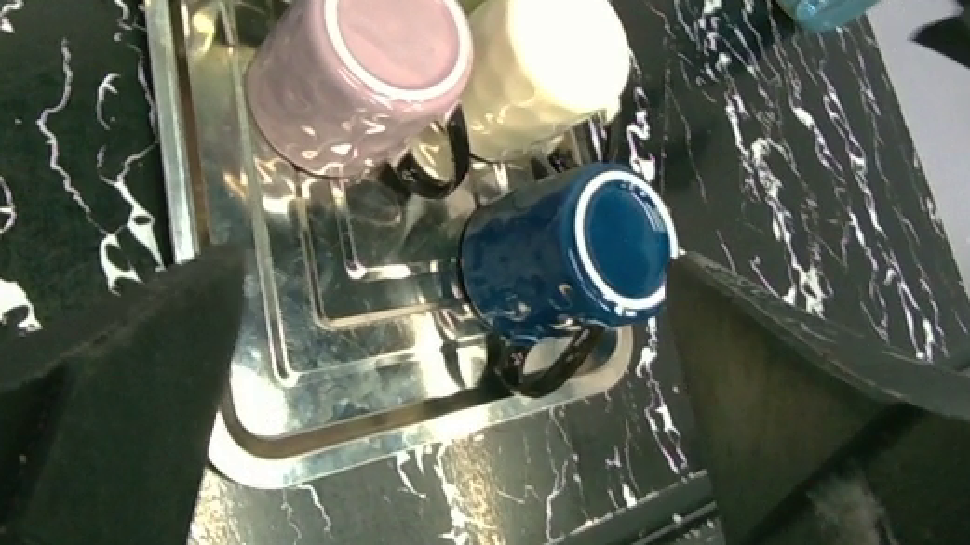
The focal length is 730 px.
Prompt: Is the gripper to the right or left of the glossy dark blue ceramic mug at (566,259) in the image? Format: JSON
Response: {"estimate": "left"}

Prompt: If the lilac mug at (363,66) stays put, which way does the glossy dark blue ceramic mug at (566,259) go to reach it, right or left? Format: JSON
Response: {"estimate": "left"}

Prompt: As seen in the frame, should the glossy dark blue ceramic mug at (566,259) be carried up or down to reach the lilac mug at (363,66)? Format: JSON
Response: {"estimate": "up"}

